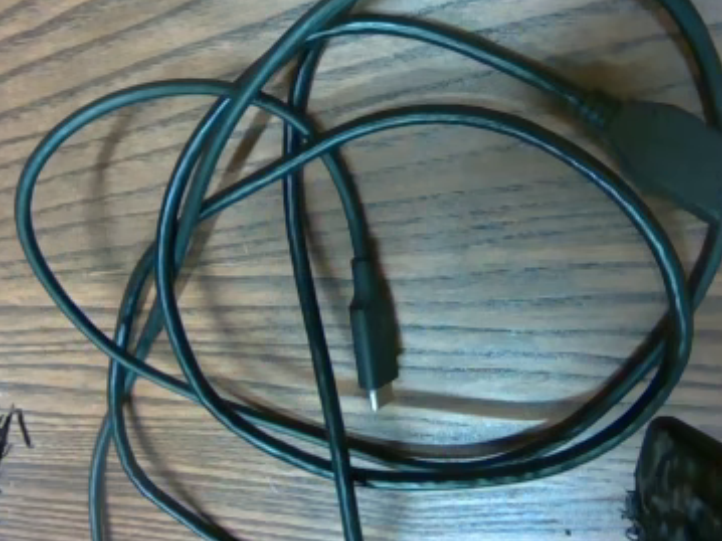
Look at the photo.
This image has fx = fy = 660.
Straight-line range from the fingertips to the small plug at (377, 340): eight centimetres.
